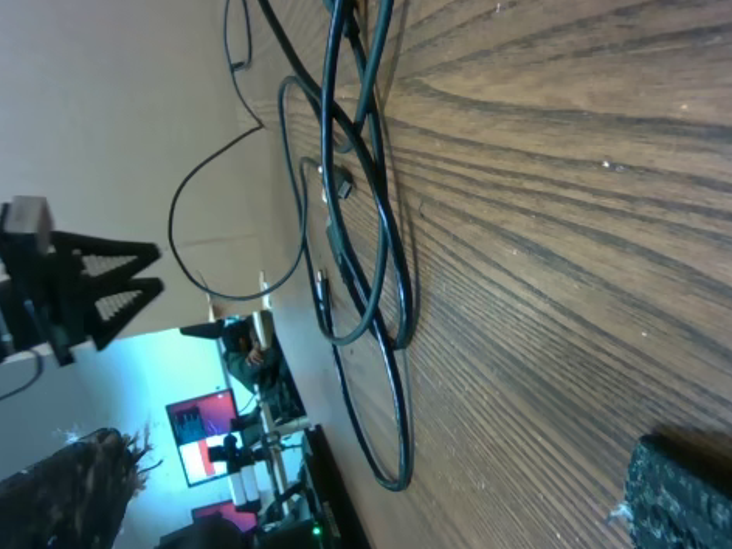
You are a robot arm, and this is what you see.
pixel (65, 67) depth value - 0.83 metres
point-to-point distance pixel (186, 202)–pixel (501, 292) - 0.90 metres
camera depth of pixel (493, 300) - 0.14 metres
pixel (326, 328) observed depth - 0.38 metres
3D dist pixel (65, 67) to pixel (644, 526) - 0.98 metres
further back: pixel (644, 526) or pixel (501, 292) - pixel (501, 292)
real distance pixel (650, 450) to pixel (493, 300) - 0.06 metres
